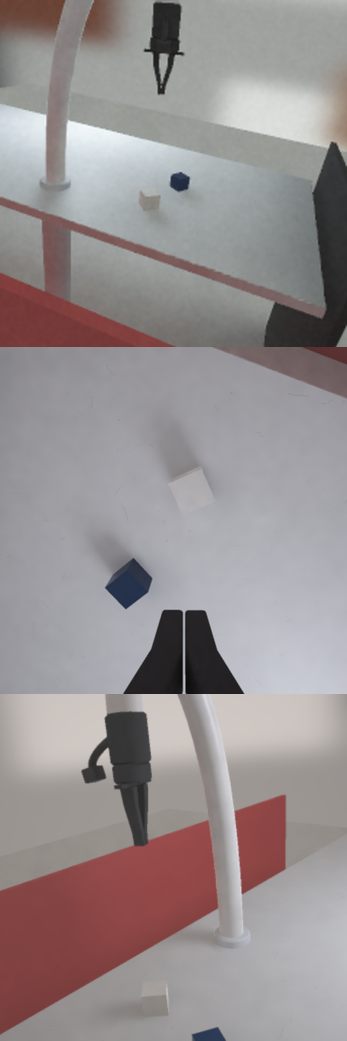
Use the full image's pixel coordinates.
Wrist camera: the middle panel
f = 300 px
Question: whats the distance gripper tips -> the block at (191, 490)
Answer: ~28.4 cm.

